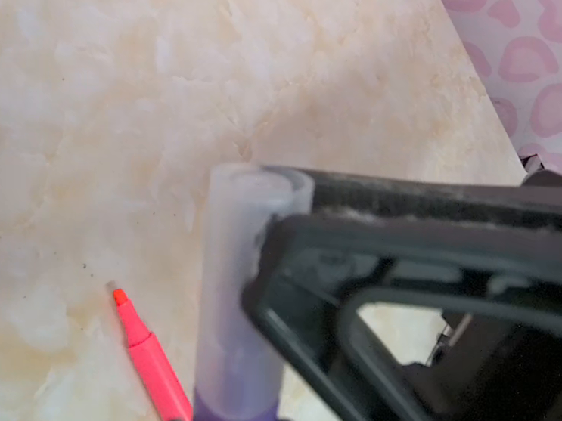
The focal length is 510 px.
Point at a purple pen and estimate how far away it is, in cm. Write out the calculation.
Pixel: (237, 399)
Endpoints: (195, 385), (279, 395)
Size in pixels = sqrt((279 - 195)^2 + (395 - 385)^2) = 85 px
Actual size: about 1.3 cm
Depth = focal length * actual size / size in pixels = 510 * 1.3 / 85 = 7.8 cm
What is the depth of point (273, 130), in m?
0.365
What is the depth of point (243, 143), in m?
0.342
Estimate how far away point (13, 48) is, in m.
0.261
